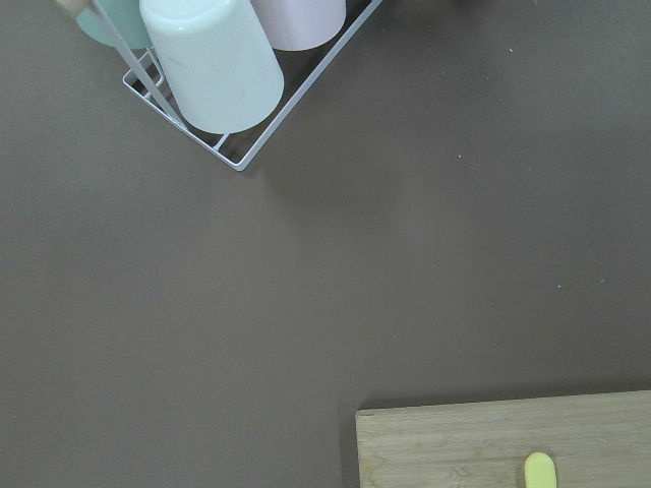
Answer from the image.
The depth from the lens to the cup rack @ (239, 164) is 40 cm.
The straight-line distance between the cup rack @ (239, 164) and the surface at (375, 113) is 13 cm.
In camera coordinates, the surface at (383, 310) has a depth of 38 cm.
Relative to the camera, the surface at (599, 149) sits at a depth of 40 cm.
